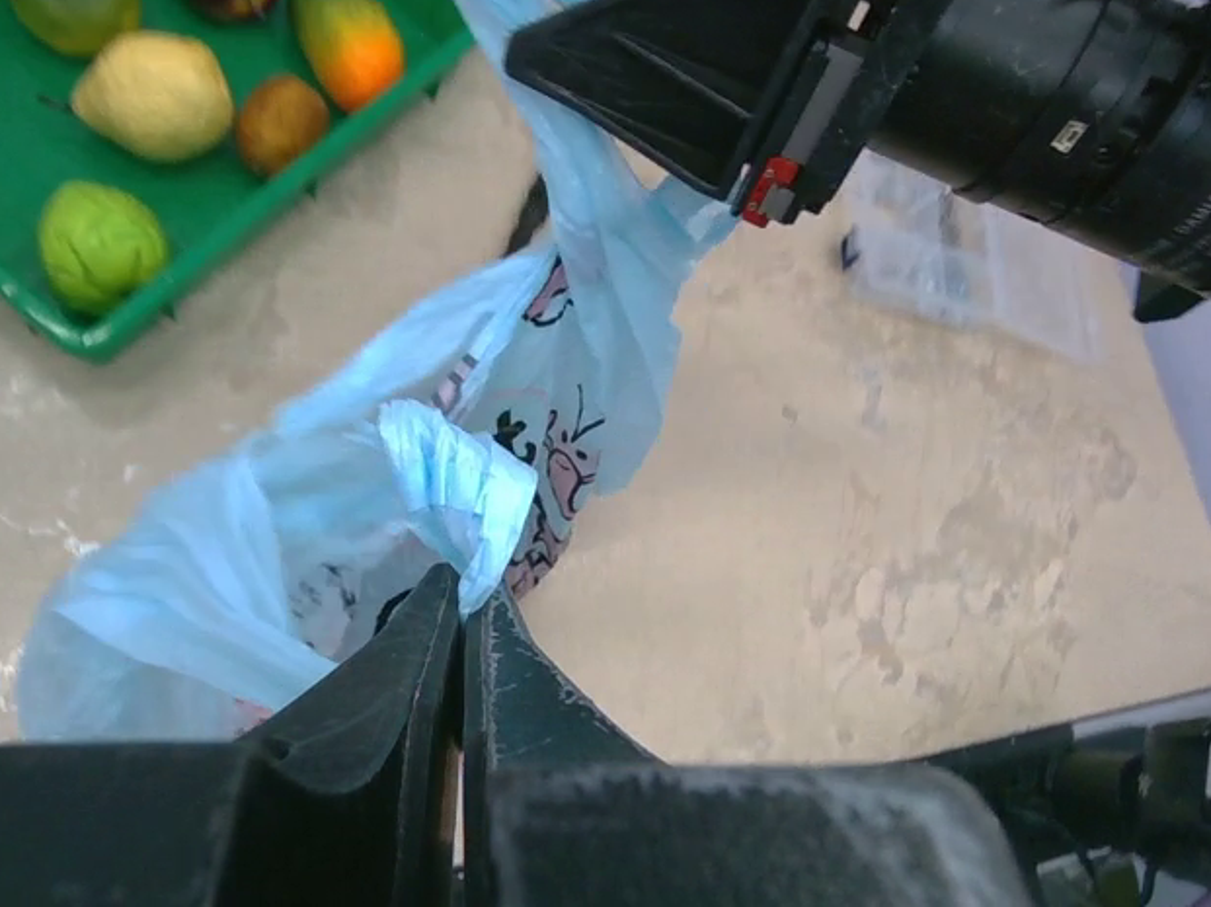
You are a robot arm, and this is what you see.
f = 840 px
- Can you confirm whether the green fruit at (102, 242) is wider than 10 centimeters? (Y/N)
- N
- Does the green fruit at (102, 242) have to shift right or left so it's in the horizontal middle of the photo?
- right
